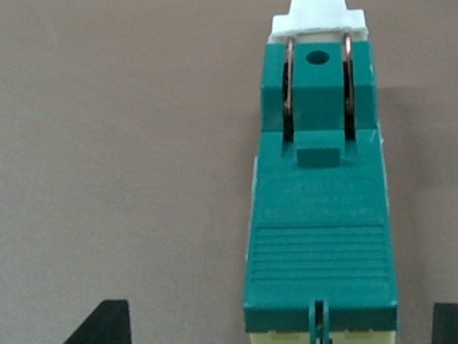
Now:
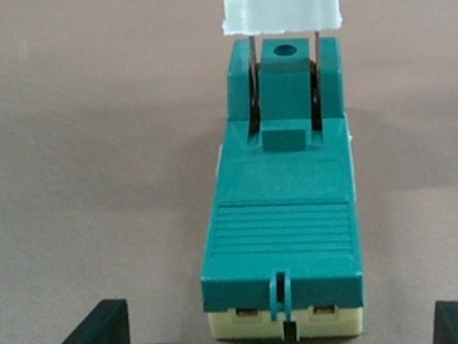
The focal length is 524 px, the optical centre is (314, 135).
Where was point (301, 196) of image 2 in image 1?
[336, 217]
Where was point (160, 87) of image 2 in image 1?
[190, 76]
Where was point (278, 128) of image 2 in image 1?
[312, 146]
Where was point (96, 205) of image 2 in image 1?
[135, 208]
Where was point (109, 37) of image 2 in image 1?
[136, 18]
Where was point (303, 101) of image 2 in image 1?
[337, 112]
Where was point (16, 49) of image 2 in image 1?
[45, 32]
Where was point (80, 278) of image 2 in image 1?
[125, 285]
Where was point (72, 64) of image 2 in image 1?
[100, 49]
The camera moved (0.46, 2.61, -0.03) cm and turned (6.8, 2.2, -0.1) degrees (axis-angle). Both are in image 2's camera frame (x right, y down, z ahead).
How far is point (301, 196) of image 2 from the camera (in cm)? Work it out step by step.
Same point in image 1: (336, 217)
Lens distortion: small
Without the rotation = (336, 217) rotated by (-6.8, -2.2, 0.1) degrees = (316, 282)
Disparity in y = 282 - 196 = 86 px
Pixels from centre = 282 - 135 = 147 px
Depth = (focal length * move down - pixels from centre * move ahead) / disparity = (524 * 2.61 - 147 * (-0.03)) / 86 = (1367.64 - (-4.41)) / 86 = 1372.05 / 86 = 16.0 cm
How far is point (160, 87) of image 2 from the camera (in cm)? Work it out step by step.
Same point in image 1: (190, 76)
Lens distortion: small
Without the rotation = (190, 76) rotated by (-6.8, -2.2, 0.1) degrees = (169, 138)
Disparity in y = 138 - 87 = 51 px
Pixels from centre = 138 - 135 = 3 px
Depth = (focal length * move down - pixels from centre * move ahead) / disparity = (524 * 2.61 - 3 * (-0.03)) / 51 = (1367.64 - (-0.09)) / 51 = 1367.73 / 51 = 26.8 cm
